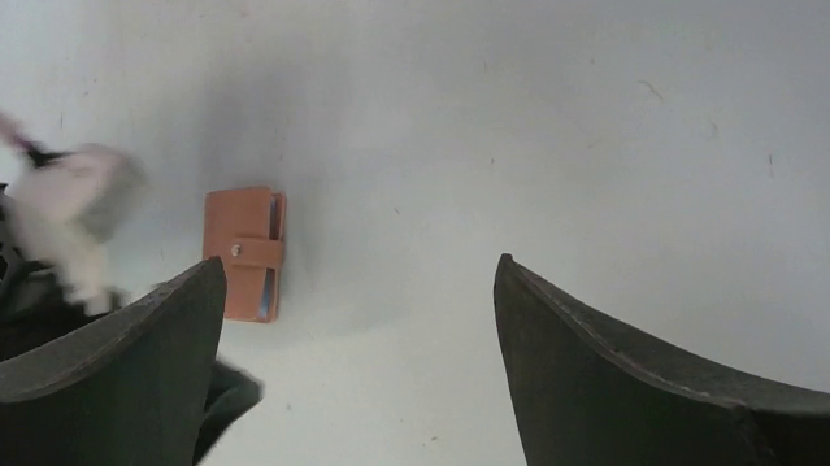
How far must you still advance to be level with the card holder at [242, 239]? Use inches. 7.0 in
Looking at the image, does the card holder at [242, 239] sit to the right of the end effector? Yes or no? No
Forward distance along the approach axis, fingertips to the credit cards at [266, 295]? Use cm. 13.9 cm
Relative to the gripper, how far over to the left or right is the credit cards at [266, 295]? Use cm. 7.2 cm to the left
